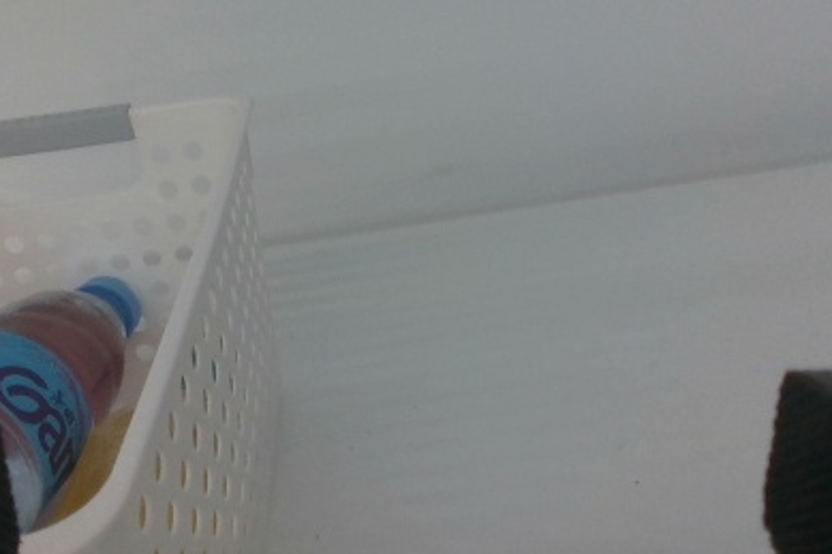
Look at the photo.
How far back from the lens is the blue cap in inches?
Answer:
around 17.1 inches
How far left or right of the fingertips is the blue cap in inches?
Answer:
left 4.3 inches
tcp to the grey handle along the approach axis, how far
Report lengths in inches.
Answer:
around 12.4 inches
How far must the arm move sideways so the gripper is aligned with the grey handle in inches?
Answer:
left 5.2 inches
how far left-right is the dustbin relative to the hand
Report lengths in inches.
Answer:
left 1.8 inches
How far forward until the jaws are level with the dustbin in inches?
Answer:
around 5.8 inches
